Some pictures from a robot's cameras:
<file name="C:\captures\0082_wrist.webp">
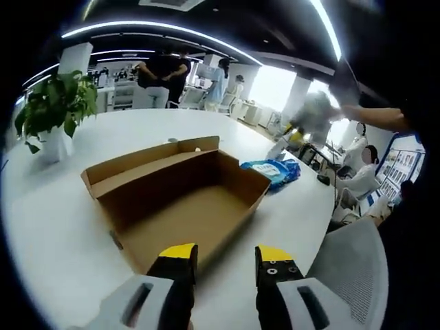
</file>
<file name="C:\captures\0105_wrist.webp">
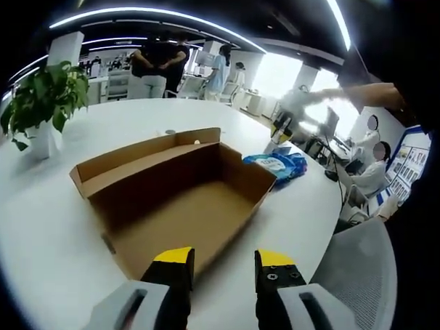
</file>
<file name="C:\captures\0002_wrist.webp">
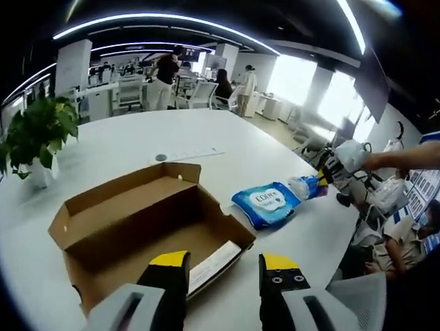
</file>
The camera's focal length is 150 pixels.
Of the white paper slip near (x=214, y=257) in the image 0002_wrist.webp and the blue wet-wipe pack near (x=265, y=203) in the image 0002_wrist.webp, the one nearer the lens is the white paper slip.
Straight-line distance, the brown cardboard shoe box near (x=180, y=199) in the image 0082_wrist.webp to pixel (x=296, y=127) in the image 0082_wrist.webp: 41.3 centimeters.
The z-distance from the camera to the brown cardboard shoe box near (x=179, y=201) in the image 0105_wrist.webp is 28.7 centimeters.
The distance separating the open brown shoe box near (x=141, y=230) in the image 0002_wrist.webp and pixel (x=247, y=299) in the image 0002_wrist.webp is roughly 23.3 centimeters.
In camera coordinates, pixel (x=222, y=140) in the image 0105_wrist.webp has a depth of 58.2 centimeters.
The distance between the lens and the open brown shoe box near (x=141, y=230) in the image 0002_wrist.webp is 23.2 centimeters.
